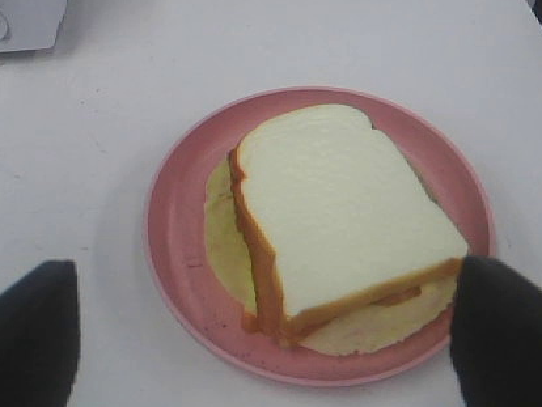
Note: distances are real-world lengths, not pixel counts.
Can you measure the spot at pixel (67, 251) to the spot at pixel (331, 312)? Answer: 177 mm
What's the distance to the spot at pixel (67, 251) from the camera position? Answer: 420 mm
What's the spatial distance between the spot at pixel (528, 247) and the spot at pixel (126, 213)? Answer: 259 mm
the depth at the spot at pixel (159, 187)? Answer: 415 mm
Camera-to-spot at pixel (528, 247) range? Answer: 419 mm
